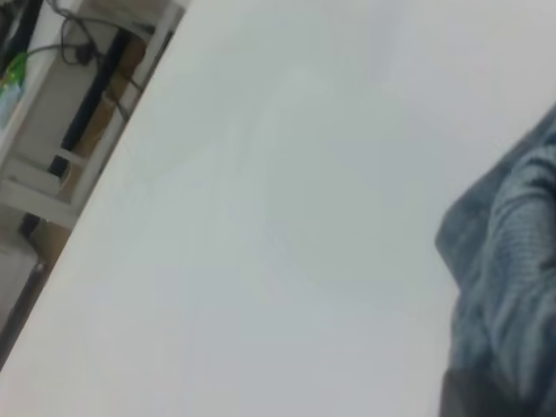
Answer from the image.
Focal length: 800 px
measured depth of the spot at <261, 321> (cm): 44.9
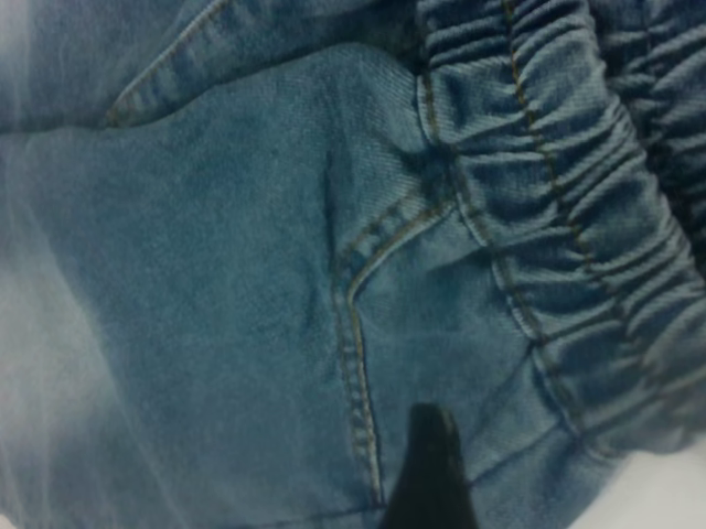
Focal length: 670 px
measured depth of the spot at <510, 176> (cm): 15.3
